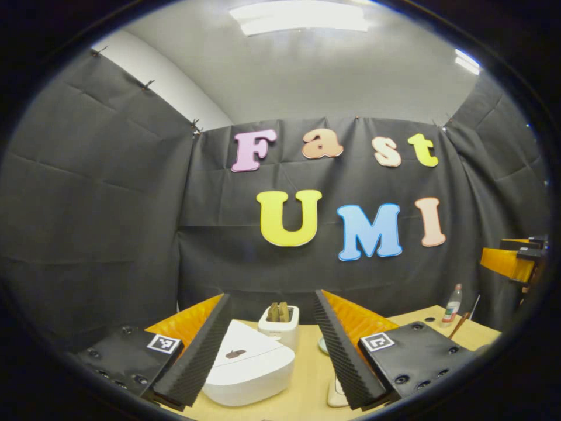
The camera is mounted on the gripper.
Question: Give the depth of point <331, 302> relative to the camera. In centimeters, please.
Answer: approximately 12.3 centimeters

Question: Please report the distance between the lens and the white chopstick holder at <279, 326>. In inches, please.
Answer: approximately 20.2 inches

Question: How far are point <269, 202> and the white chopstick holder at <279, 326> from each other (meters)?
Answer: approximately 0.699 meters

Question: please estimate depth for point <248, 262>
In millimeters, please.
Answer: approximately 936 millimeters

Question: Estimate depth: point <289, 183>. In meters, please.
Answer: approximately 1.027 meters

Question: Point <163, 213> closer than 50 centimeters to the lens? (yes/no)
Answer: no

